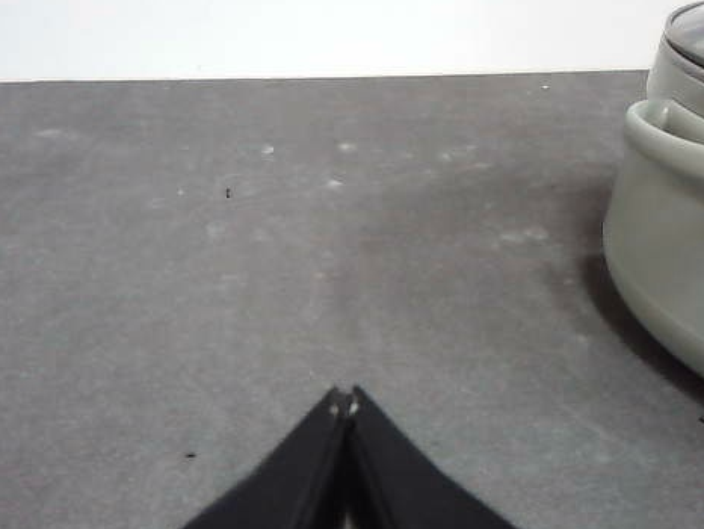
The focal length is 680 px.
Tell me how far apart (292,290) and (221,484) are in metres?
0.135

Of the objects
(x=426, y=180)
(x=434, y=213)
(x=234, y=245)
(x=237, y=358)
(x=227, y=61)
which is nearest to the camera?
(x=237, y=358)

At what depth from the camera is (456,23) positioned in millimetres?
730

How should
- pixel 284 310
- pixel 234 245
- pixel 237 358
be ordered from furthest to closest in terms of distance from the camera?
pixel 234 245 → pixel 284 310 → pixel 237 358

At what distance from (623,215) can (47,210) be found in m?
0.356

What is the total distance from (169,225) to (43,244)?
0.249 feet

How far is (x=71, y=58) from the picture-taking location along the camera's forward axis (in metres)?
0.708

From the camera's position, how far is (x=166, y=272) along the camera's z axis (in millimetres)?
394

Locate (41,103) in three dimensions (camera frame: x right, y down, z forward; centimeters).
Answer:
(-29.4, -15.2, 65.1)

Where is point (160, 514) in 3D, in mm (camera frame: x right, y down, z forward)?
(-71, 92, 253)

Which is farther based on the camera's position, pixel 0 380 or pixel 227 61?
pixel 227 61

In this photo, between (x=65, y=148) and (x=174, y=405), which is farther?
(x=65, y=148)

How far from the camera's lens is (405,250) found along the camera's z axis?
0.421 meters

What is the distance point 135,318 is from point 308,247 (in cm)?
11.5

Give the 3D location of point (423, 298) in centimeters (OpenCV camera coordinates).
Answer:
(3.9, 1.9, 37.6)

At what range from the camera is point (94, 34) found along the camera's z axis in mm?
699

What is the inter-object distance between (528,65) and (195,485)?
63.7 cm

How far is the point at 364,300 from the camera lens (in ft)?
1.224

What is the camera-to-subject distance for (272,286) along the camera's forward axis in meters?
0.383

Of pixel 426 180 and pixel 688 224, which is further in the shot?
pixel 426 180

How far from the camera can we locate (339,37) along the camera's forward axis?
2.375ft

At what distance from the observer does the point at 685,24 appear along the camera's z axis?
332 millimetres

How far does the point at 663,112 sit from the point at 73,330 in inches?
11.50
